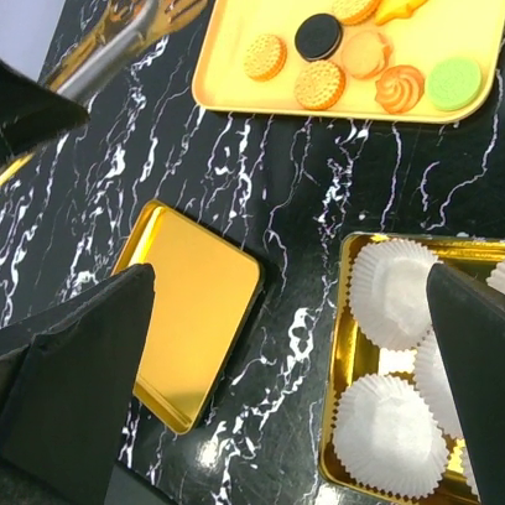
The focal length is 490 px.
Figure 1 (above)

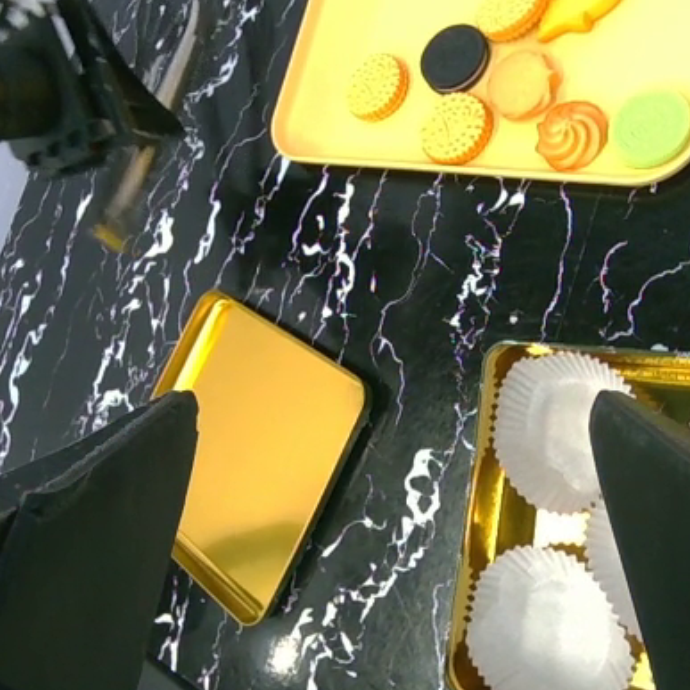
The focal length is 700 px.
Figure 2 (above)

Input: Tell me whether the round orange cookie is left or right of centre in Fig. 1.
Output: right
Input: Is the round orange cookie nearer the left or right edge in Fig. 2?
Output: right
